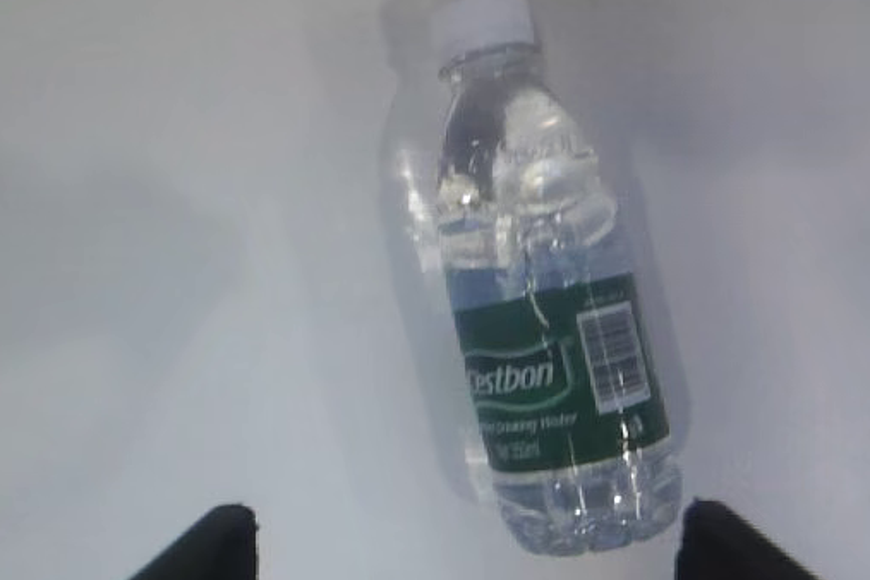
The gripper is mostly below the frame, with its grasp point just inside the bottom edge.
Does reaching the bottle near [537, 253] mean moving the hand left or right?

Right

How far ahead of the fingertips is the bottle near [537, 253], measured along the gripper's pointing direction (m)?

Approximately 0.154 metres

